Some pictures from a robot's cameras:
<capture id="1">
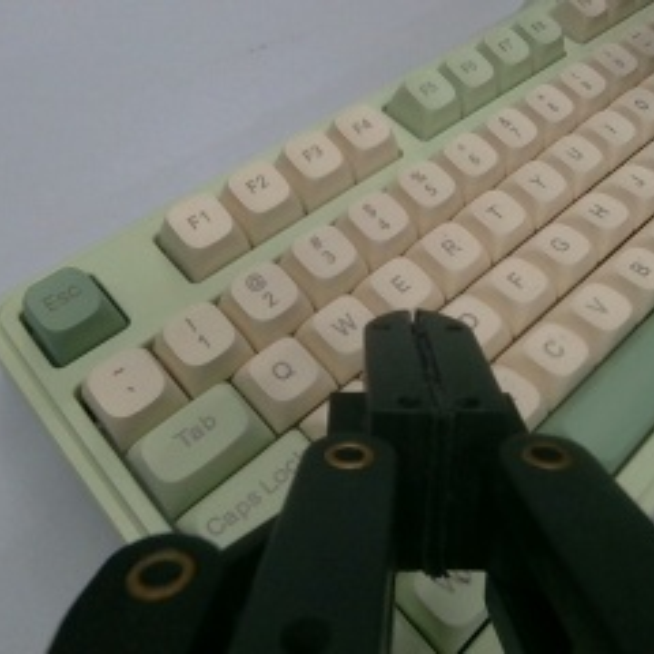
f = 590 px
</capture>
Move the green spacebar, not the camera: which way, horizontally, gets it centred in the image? left
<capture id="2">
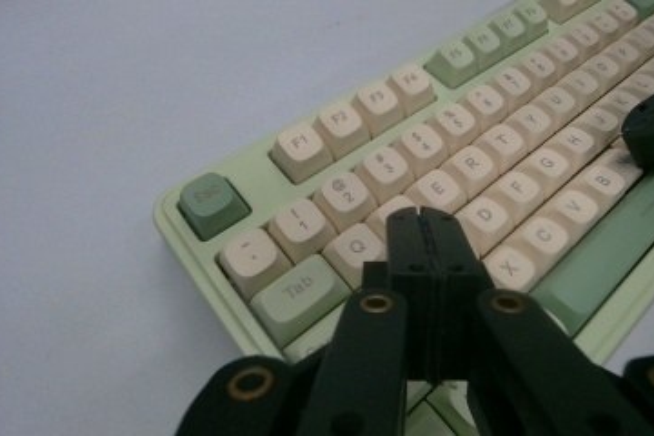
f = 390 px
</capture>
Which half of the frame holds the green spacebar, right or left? right
